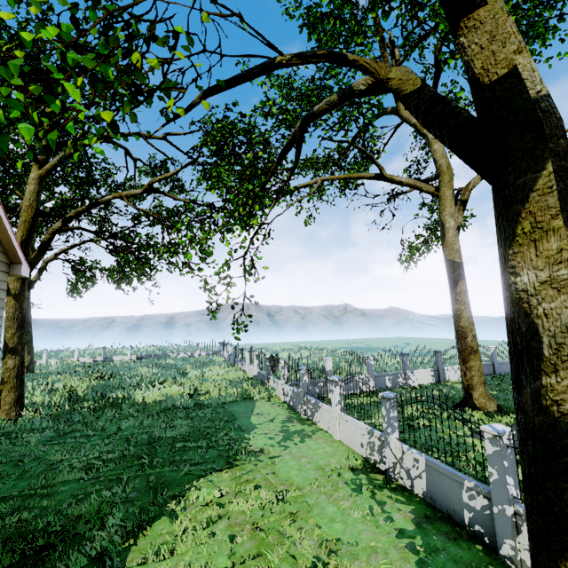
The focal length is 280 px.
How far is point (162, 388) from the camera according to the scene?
19469 mm

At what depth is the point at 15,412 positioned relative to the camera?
46.4 ft

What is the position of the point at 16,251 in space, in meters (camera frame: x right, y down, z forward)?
(-7.56, -0.92, 8.02)

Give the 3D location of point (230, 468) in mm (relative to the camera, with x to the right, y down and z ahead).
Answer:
(-1710, 5866, 9047)

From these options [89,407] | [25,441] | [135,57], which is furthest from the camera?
[89,407]

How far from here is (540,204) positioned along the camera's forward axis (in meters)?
2.38

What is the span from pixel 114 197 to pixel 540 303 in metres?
17.3

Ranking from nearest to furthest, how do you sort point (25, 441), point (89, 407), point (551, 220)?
point (551, 220), point (25, 441), point (89, 407)

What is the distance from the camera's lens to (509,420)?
43.6 ft

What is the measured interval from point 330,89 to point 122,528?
18520mm

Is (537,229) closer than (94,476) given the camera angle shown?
Yes

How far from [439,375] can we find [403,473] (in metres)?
16.1

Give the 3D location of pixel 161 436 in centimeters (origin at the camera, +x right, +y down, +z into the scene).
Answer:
(-507, 633, 1180)

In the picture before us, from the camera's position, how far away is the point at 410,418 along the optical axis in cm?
1406

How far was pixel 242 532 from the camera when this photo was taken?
619 centimetres

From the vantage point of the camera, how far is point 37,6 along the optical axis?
2301 mm

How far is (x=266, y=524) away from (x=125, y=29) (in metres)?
9.05

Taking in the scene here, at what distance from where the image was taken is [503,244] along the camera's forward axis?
263 centimetres

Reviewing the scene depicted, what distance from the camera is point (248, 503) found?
7039mm

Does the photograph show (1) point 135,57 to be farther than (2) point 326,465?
No

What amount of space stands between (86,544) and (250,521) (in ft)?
10.9

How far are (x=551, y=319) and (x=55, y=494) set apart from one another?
11.5 metres
